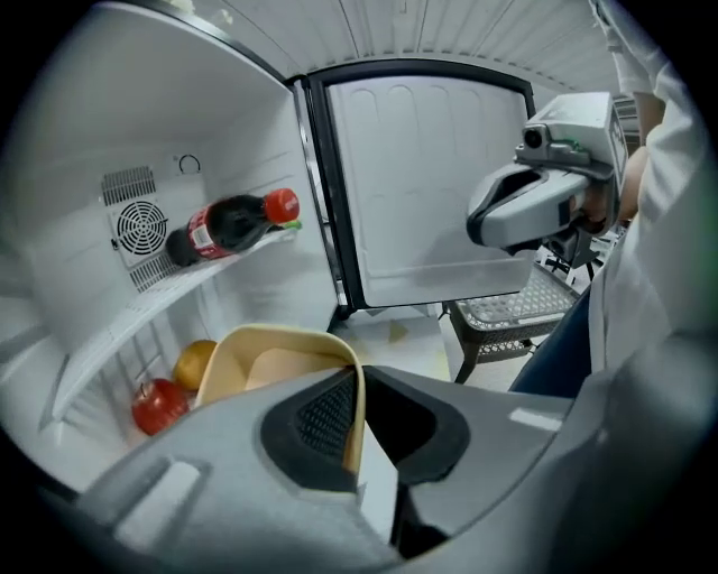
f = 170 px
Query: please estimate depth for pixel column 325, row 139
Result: 21.1 centimetres
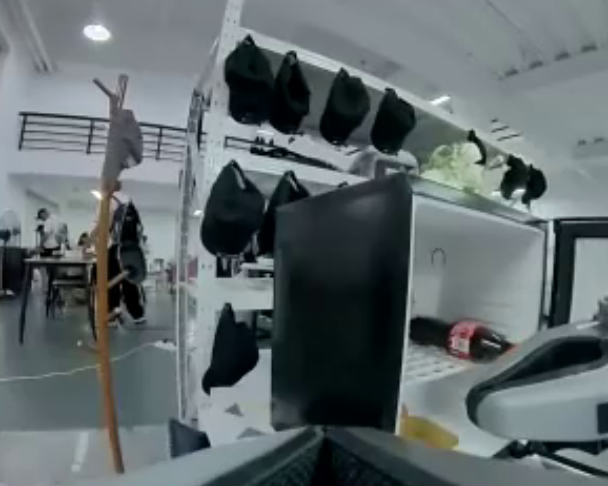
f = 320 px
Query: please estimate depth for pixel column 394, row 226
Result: 34.6 centimetres
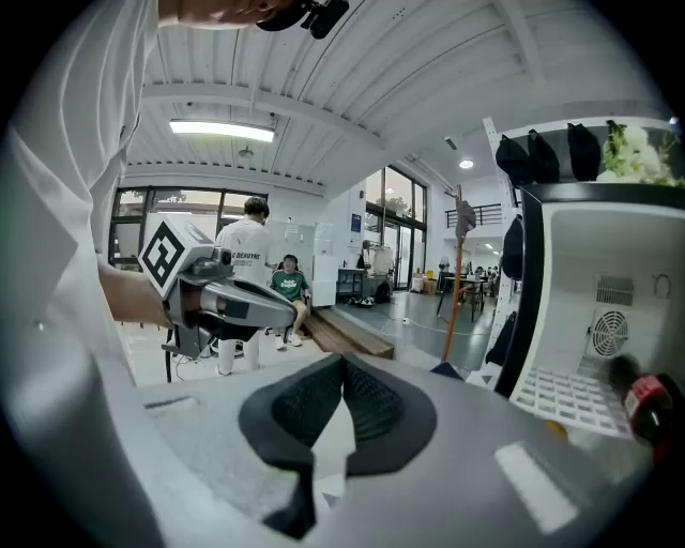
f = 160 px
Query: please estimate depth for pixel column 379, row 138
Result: 177.3 centimetres
